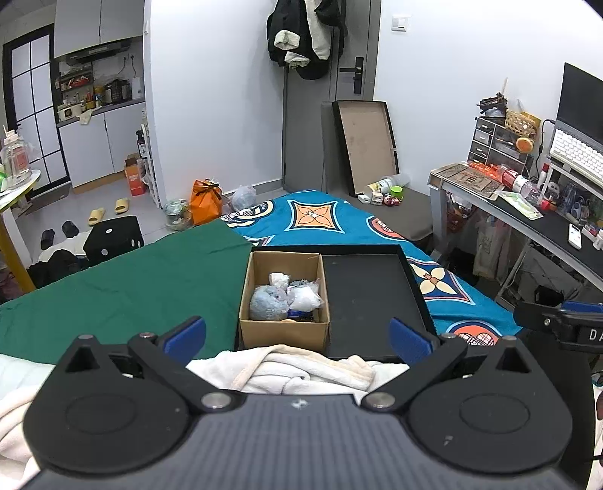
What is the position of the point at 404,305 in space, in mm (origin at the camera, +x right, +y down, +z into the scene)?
(236, 121, 581)

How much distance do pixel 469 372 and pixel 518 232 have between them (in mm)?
999

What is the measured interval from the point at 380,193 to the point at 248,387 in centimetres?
89.2

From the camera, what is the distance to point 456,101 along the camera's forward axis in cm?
84.8

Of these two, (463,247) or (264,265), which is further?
(463,247)

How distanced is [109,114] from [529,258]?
9.956 ft

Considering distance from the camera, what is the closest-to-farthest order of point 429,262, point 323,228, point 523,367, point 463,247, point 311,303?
point 523,367, point 311,303, point 429,262, point 323,228, point 463,247

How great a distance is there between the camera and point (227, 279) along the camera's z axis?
0.65 metres

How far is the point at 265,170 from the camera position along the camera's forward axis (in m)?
1.90

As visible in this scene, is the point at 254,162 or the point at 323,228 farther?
the point at 254,162

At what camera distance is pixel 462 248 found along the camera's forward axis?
105.0 cm

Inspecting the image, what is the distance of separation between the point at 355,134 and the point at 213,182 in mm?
877

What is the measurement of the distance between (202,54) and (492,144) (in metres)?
1.46

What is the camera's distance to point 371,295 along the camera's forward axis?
60.6 cm

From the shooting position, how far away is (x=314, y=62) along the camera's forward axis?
1.21 metres

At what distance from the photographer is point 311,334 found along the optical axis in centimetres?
43.8

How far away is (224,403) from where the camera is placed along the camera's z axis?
0.06 m

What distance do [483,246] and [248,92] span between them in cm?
151.0

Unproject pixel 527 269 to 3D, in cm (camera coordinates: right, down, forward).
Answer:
(91.5, 7.6, 83.6)

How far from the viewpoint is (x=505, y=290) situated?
80.9cm

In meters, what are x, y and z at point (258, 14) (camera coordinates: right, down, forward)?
(-0.234, -1.399, 1.211)

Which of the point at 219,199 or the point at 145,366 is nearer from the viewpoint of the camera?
the point at 145,366

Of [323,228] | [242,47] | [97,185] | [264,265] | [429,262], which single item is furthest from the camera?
[97,185]
